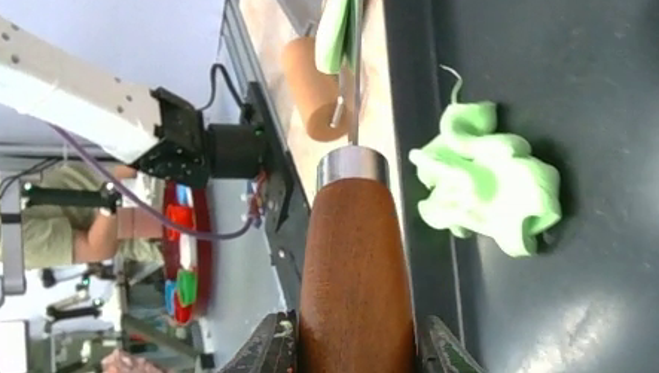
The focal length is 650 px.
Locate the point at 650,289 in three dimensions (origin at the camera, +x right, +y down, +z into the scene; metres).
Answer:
(0.126, 0.040, 0.240)

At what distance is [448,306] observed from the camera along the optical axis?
0.373 metres

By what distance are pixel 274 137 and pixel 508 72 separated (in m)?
0.422

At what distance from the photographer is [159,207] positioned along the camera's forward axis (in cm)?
131.6

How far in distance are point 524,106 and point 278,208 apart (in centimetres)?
40.9

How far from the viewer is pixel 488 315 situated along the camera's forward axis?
345 millimetres

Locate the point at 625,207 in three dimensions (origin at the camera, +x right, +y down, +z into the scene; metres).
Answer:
(0.121, 0.008, 0.253)

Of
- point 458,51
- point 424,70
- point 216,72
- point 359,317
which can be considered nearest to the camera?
point 359,317

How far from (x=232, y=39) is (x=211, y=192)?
0.852 ft

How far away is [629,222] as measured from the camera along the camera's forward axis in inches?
9.86

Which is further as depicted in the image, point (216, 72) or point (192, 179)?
point (216, 72)

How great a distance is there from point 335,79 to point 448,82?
0.503 ft

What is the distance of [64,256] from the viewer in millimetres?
1783

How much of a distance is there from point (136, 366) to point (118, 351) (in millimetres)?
127

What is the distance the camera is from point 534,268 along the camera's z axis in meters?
0.307

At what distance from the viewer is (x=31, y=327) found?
3550mm

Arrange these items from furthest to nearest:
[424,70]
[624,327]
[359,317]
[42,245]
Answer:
[42,245]
[424,70]
[624,327]
[359,317]

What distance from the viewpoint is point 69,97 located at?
60.2cm

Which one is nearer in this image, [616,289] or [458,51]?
[616,289]

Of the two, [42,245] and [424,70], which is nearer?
[424,70]

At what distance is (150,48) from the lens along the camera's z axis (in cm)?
98.2

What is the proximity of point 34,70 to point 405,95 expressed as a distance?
35.3 centimetres

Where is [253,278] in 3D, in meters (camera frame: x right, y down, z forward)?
(-0.093, 0.116, 0.807)
